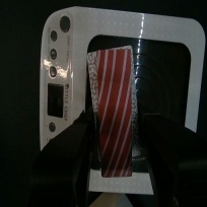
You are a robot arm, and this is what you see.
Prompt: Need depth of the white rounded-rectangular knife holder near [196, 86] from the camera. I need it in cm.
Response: 17.6 centimeters.

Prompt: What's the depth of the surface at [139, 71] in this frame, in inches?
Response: 7.0 inches.

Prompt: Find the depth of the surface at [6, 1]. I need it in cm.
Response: 18.7 centimeters.

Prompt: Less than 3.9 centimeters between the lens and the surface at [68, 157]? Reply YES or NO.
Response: NO.

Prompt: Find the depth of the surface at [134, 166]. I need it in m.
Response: 0.183 meters.

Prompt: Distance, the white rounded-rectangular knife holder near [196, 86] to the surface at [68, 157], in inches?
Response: 6.3 inches.

